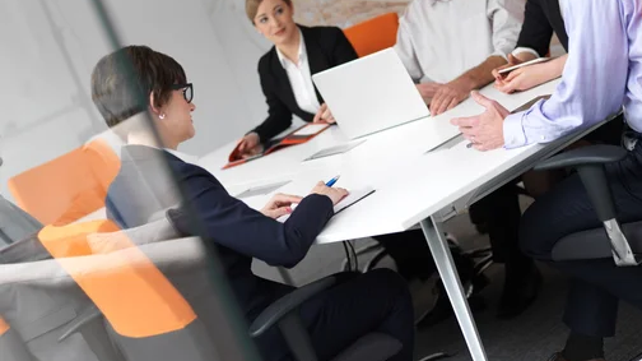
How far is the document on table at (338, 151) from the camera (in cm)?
293.4
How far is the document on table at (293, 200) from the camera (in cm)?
249.6
